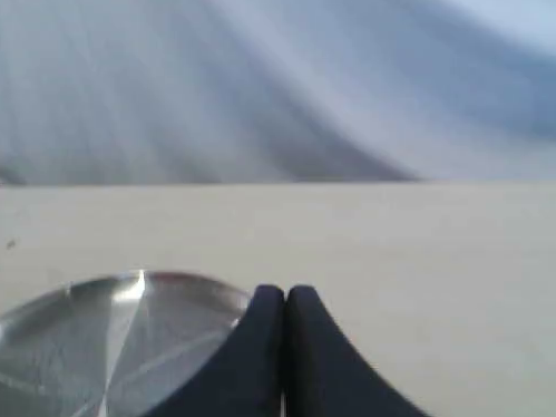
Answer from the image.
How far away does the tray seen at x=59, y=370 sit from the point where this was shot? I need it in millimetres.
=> 430
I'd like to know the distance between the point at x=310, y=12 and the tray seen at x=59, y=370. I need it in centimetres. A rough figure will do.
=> 78
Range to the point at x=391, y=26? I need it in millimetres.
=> 985
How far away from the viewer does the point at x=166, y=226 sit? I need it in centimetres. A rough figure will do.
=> 64
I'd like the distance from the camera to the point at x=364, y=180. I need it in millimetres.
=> 1126
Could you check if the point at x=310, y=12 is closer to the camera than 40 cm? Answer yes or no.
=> No.
